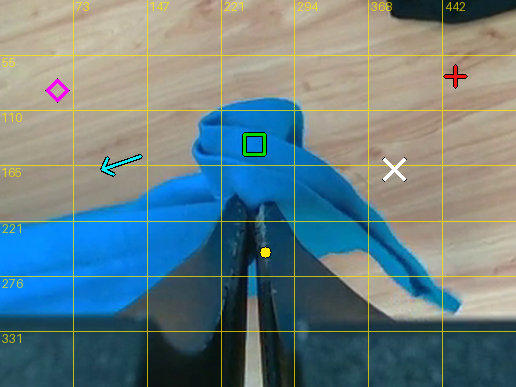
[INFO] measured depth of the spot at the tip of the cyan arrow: 54.7 cm
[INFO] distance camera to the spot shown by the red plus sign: 49.5 cm
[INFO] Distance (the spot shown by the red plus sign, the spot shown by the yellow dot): 43.2 cm
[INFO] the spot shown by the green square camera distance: 13.7 cm
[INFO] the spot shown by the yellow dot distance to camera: 10.9 cm
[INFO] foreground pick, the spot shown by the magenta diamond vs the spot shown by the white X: The spot shown by the white X
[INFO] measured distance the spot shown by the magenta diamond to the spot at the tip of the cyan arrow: 9.7 cm
